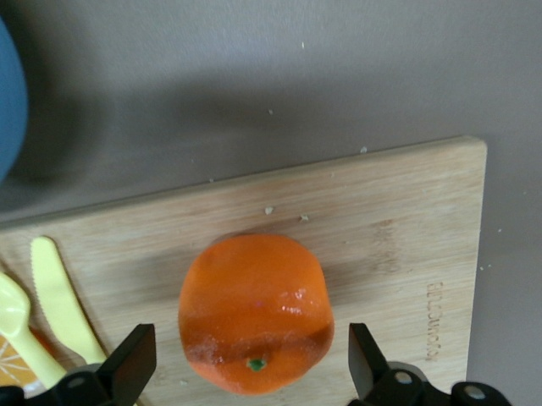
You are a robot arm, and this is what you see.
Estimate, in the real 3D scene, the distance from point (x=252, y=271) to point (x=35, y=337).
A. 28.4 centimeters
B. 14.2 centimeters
B
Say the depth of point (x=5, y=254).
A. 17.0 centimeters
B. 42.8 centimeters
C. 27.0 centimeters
A
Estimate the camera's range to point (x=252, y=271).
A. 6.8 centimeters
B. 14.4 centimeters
B
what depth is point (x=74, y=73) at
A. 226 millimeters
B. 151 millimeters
B
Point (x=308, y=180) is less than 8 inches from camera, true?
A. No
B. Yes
B
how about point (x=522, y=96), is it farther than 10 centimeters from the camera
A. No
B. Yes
B
